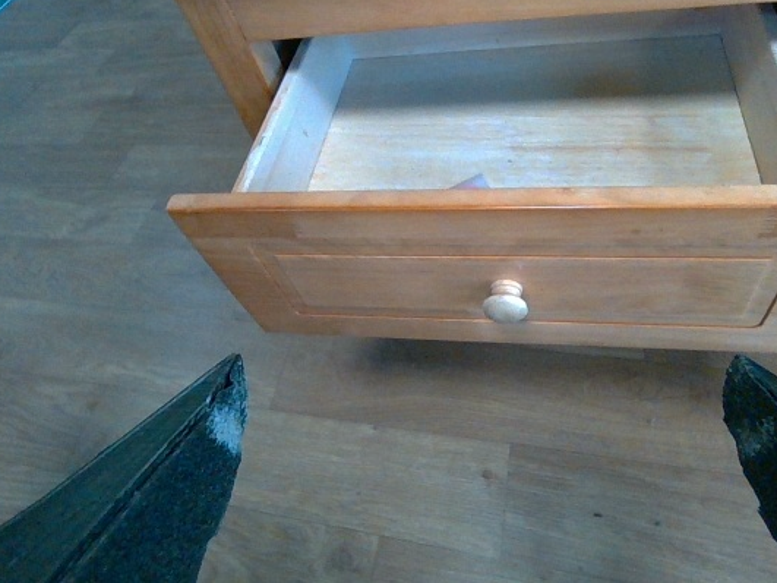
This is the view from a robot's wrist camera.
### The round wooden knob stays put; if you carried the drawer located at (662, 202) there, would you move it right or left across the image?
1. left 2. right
1

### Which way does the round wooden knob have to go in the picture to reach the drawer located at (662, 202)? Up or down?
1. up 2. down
1

